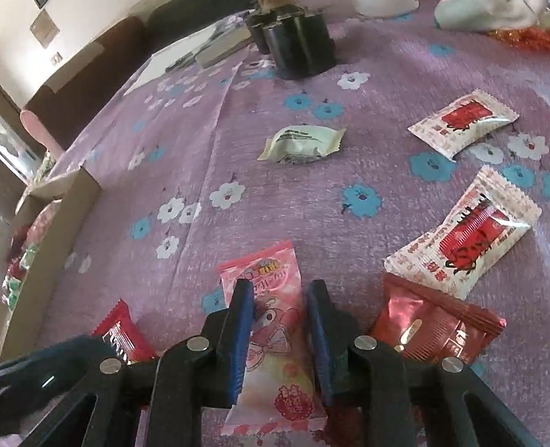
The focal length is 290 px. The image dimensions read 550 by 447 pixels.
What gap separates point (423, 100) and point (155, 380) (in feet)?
0.68

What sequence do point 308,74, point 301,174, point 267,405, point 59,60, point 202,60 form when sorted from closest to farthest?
1. point 267,405
2. point 301,174
3. point 308,74
4. point 202,60
5. point 59,60

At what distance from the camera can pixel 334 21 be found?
298 mm

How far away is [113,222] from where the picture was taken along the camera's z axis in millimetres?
236

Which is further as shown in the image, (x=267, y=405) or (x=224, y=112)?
(x=224, y=112)

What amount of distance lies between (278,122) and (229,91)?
102mm

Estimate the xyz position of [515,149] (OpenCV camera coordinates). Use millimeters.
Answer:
(137, -41, 121)

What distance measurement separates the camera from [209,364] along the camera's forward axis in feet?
0.25

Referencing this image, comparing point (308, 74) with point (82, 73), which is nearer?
point (308, 74)

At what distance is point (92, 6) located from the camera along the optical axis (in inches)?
51.78

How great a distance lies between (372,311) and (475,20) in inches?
10.29

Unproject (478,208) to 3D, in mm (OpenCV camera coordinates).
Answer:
(92, -6, 108)

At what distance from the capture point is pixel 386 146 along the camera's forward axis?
0.528 ft

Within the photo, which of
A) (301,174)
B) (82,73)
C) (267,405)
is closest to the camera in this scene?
(267,405)

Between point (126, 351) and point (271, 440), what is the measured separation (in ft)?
0.30

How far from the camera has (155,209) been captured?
0.22 metres

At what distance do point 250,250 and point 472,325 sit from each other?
0.12 metres

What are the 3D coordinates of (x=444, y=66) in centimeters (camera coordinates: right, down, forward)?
(12.9, -11.8, 17.1)

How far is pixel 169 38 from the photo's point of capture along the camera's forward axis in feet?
4.31

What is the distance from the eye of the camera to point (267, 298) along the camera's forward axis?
0.420 ft

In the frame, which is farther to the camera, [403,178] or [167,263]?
[167,263]

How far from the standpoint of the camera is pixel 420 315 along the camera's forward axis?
0.09 meters

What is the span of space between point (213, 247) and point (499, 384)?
163 mm
